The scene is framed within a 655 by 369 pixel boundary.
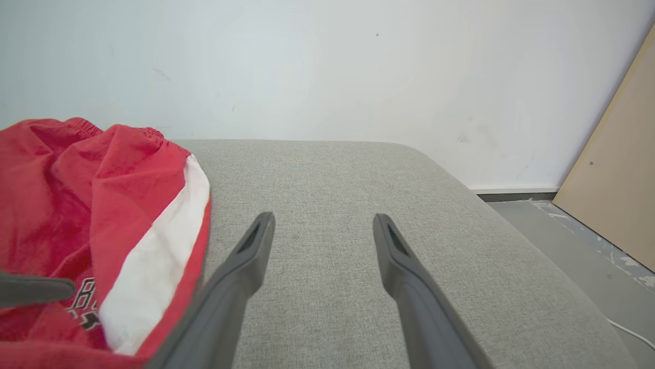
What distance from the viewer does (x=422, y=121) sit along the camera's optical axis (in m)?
0.758

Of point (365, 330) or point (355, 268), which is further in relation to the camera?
point (355, 268)

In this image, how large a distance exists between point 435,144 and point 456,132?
2.92 inches

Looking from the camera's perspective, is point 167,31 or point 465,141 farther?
point 465,141

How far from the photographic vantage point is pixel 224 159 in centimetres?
35.2

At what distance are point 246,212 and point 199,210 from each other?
43mm

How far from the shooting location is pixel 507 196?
3.175ft

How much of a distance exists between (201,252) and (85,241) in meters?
0.089

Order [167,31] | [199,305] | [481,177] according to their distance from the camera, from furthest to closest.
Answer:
1. [481,177]
2. [167,31]
3. [199,305]

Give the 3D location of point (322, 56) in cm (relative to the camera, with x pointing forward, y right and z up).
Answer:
(62.6, -0.7, 31.7)

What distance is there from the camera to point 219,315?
6.1 centimetres

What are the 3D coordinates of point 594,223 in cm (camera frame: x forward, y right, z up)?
(84.6, 96.1, -14.7)

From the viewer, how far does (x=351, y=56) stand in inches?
25.05

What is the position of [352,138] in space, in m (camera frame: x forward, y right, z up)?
(0.752, 0.080, 0.133)

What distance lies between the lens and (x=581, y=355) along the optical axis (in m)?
0.177

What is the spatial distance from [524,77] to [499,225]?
68.3 centimetres

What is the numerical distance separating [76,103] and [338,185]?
717 mm

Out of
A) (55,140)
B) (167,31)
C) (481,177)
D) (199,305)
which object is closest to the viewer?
(199,305)

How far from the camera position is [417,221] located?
0.274m

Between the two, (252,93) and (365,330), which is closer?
(365,330)

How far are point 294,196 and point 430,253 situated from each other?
153mm

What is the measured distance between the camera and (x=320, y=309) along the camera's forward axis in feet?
0.599

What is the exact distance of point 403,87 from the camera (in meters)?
0.697
